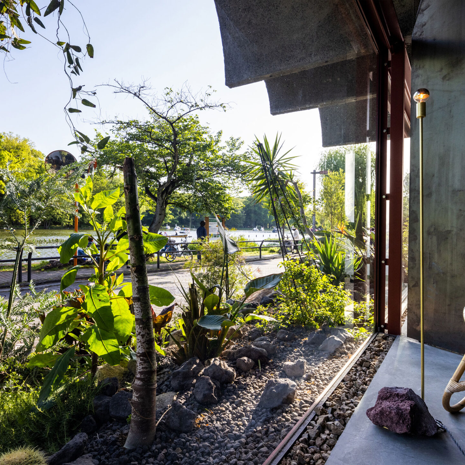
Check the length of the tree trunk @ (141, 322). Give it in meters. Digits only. 2.07
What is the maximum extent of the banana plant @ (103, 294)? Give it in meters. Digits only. 1.61
